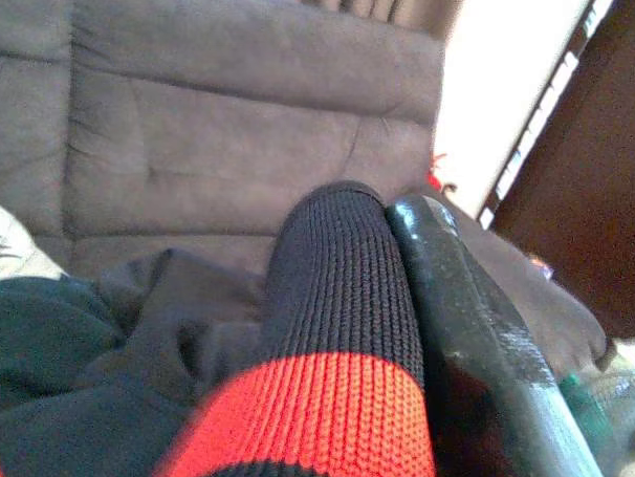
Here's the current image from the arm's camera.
From the viewpoint of this photo, pixel (x=434, y=38) is 42.2 inches away.
Pixel (x=421, y=248) appears at a camera distance of 2.8 inches.
Pixel (x=400, y=270) lies at a distance from pixel (x=162, y=112) of about 33.3 inches.
